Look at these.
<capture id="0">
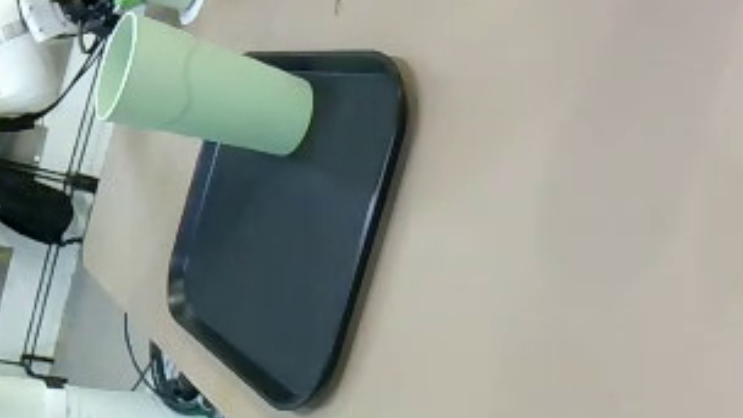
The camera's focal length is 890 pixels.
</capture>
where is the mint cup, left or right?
Left.

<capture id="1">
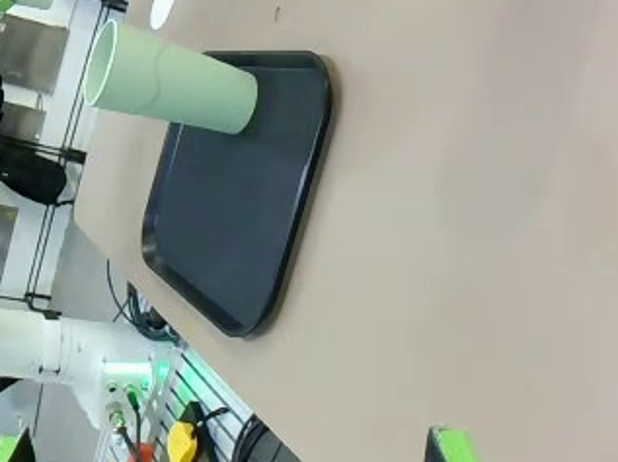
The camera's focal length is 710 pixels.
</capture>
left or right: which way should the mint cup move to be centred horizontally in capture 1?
Right.

